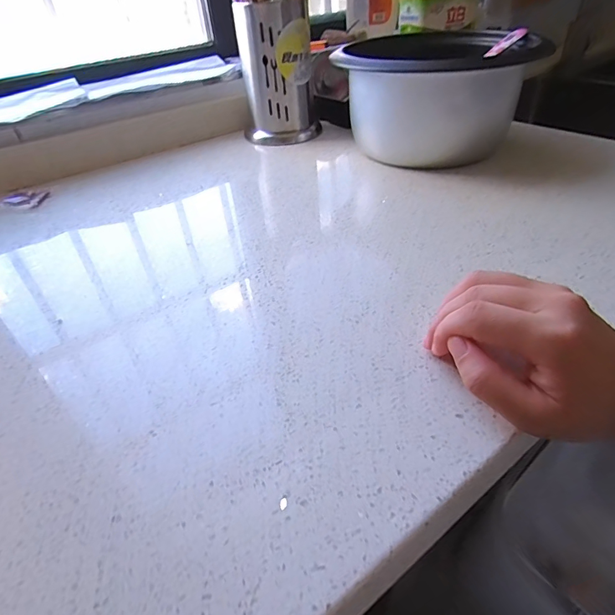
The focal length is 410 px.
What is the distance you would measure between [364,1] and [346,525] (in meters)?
0.882

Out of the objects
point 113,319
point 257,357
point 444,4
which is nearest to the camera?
point 257,357

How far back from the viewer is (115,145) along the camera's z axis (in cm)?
58.4

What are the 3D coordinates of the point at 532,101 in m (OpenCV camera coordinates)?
(0.485, -0.446, 0.880)

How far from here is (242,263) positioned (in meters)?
0.355

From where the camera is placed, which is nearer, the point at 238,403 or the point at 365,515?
the point at 365,515

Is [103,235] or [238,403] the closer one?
[238,403]

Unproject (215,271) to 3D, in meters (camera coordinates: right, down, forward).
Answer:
(-0.079, -0.030, 0.347)

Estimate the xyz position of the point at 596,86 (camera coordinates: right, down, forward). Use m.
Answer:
(0.606, -0.464, 0.854)

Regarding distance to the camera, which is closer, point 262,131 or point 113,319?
point 113,319

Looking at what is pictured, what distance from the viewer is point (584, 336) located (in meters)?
0.190

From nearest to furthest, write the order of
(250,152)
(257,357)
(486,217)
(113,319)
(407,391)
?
(407,391) → (257,357) → (113,319) → (486,217) → (250,152)

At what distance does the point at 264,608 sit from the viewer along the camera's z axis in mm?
161

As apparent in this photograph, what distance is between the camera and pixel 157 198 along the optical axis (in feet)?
1.571

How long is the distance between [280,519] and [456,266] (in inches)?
9.30

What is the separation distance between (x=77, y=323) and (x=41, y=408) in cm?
8.0

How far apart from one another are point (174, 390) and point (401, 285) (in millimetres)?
181

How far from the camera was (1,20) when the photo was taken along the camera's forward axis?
64.1 centimetres

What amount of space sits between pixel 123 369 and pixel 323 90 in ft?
1.981

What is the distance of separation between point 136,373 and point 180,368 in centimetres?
2.8

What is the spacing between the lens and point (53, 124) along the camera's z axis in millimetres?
530

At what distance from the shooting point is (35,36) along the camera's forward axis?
66.9 centimetres

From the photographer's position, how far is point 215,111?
62.1 centimetres
